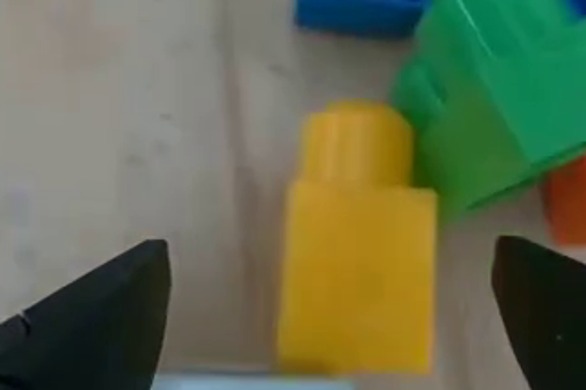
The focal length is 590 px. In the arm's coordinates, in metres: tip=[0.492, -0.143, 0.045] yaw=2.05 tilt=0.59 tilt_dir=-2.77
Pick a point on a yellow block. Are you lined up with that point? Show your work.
Yellow block: pixel (360, 260)
Where the gripper would land: (316, 261)
Offset right in the picture ≈ 0.009 m
Offset up in the picture ≈ 0.000 m
Picture right, in the arm's axes = (cos(yaw), sin(yaw)) = (cos(2.05), sin(2.05)) = (-0.461, 0.887)
Picture up, in the arm's axes = (-sin(yaw), cos(yaw)) = (-0.887, -0.461)
Move = offset right × picture right + offset up × picture up = 0.009 × (-0.461, 0.887) + 0.000 × (-0.887, -0.461) = (-0.004, 0.008) m
Target = tip + move = (0.492, -0.143) + (-0.004, 0.008) = (0.488, -0.135) m
Length of the move = √((-0.004)² + 0.008²) = 0.009 m
Lined up (within 0.02 m)? 0.009 < 0.02, so yes
